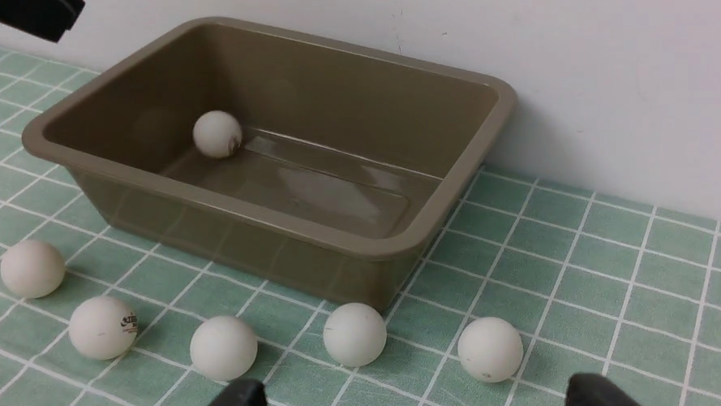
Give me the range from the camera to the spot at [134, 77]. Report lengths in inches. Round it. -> About 24 inches
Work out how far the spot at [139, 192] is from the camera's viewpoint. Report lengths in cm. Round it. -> About 51 centimetres
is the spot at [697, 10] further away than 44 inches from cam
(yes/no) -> No
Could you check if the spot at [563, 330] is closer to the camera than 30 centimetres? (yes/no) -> No
